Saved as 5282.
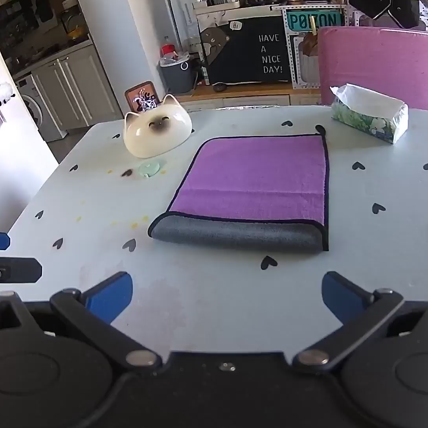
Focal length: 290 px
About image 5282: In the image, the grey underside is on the right.
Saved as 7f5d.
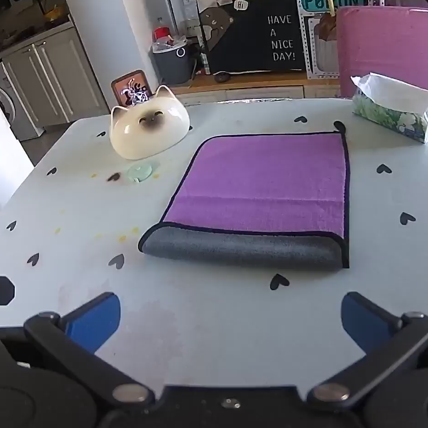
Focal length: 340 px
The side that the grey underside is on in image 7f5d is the right.
